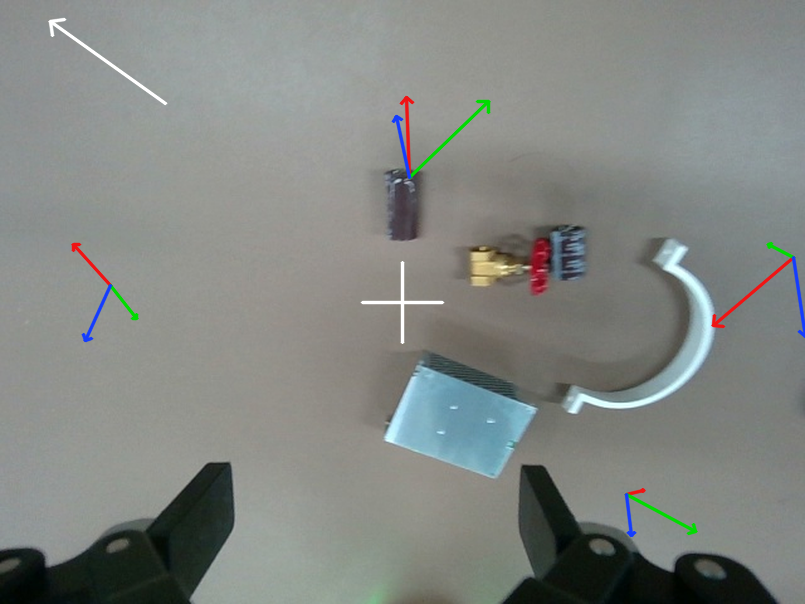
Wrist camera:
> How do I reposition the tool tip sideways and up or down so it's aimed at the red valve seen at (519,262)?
11.6 cm right, then 7.8 cm up.
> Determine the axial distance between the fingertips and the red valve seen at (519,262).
About 30.1 cm.
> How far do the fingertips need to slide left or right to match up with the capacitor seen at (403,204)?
0.7 cm right.
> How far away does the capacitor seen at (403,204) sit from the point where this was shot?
About 44.0 cm.
